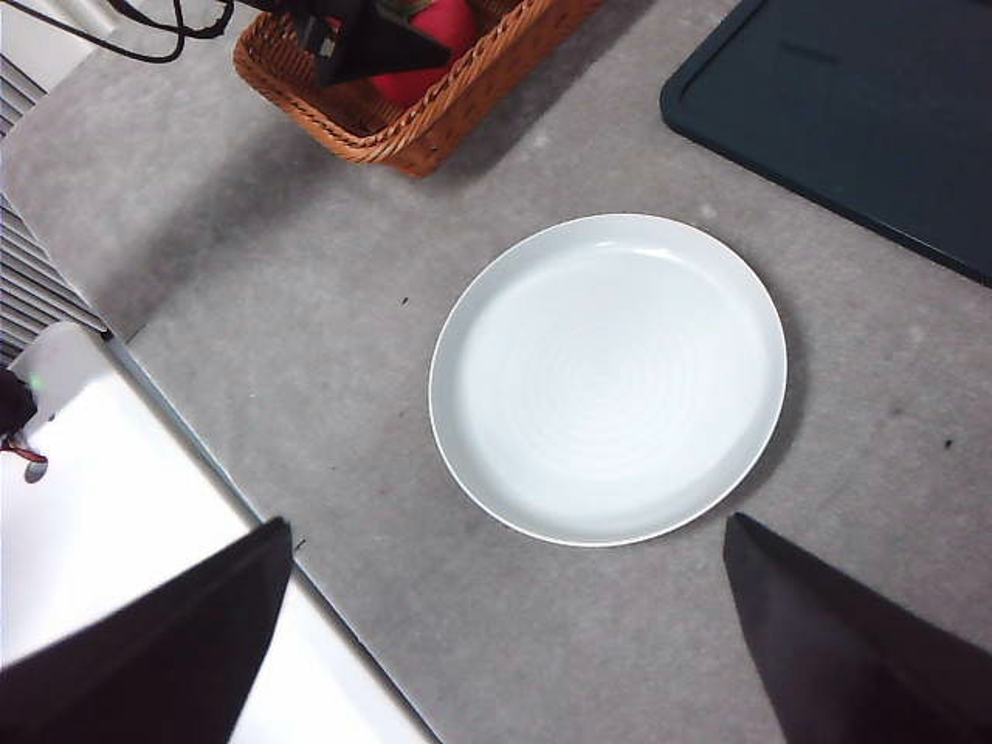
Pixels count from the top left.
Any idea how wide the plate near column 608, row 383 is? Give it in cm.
18.5 cm
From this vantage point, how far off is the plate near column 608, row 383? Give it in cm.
37.2 cm
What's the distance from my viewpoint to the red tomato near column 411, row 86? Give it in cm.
46.5 cm
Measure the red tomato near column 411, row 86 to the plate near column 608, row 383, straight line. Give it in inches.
9.7 in
